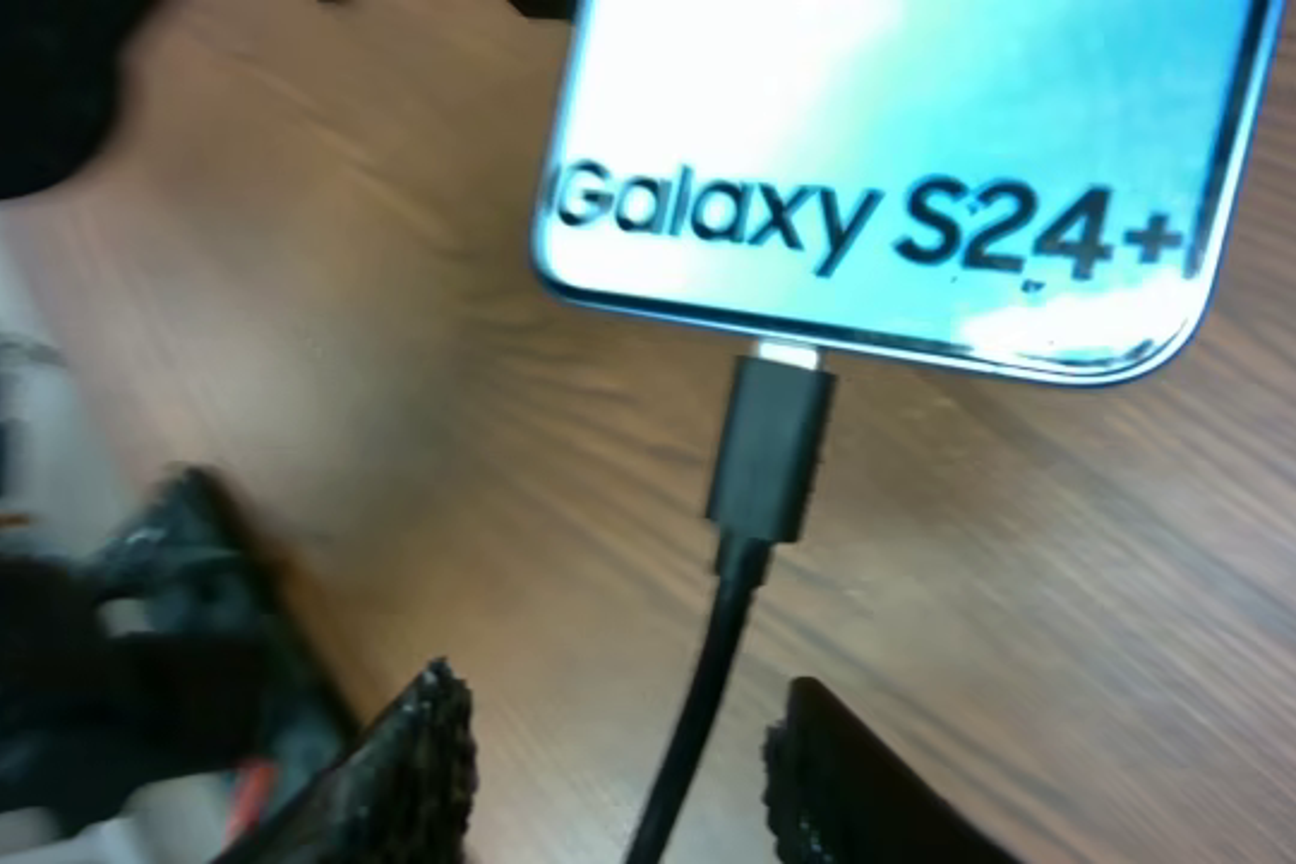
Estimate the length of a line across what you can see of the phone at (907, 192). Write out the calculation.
Actual size ≈ 7.1 cm
Endpoints: (541, 192), (1234, 192)
Size in pixels = 1234 - 541 = 693 px
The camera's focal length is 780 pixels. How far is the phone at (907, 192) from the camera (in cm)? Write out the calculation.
Distance from the camera = focal length · actual size / size in pixels = 780 · 7.1 / 693 = 8.0 cm
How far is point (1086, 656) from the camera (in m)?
0.260
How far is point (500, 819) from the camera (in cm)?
33.5
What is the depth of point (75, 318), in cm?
56.5
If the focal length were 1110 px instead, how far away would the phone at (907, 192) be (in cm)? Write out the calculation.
Distance from the camera = focal length · actual size / size in pixels = 1110 · 7.1 / 693 = 11.4 cm
